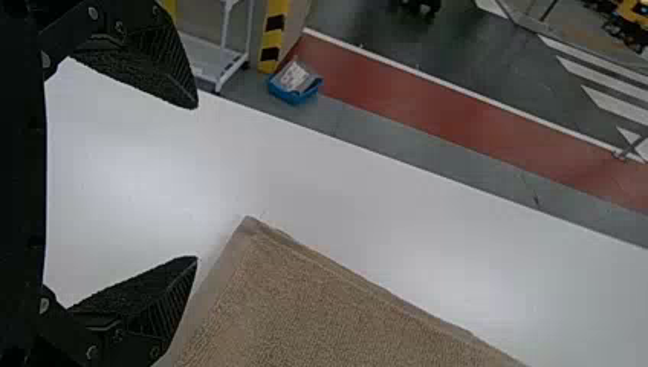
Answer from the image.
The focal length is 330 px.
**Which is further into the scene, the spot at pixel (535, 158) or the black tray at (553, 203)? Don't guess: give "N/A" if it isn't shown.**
N/A

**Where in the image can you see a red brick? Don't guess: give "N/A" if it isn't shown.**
N/A

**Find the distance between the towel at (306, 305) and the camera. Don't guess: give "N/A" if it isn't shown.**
Roughly 0.8ft.

